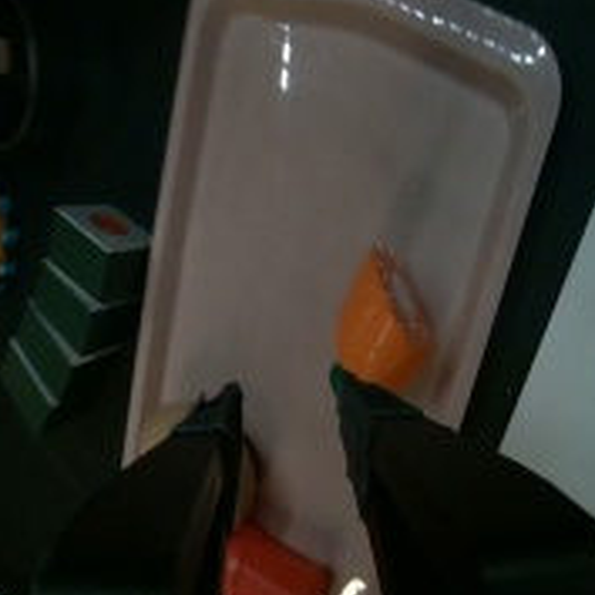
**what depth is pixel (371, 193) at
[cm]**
Approximately 22 cm

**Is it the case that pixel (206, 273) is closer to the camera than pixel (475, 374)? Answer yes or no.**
No

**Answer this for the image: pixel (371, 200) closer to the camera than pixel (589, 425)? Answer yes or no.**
No

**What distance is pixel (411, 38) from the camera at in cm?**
Approximately 20 cm

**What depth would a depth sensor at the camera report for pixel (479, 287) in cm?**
Approximately 20 cm

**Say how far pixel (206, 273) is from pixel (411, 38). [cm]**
Approximately 12 cm

